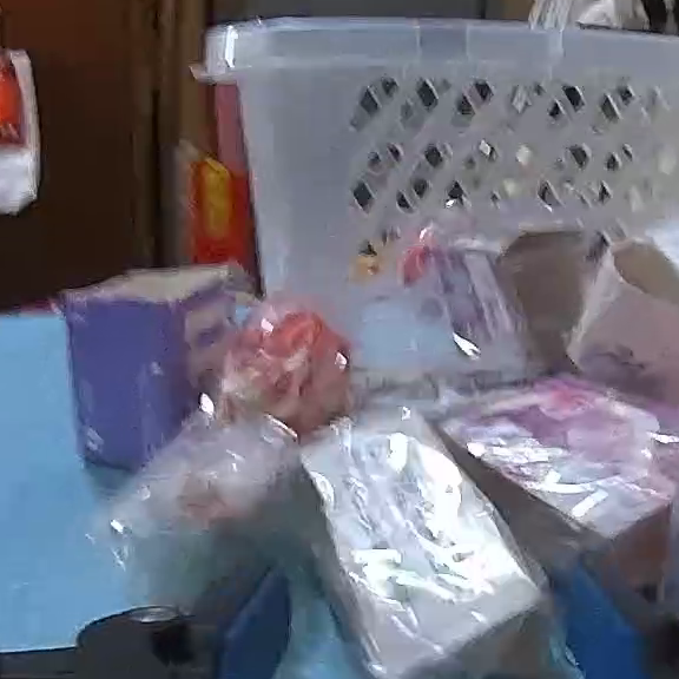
Question: If I pad the canvas so the purple box near x=145, y=334 ends up centred, which side needs no padding, left or right?
Answer: right

Question: For someone being photographed and looking back at this camera, is the purple box near x=145, y=334 on their right or left?
Answer: right

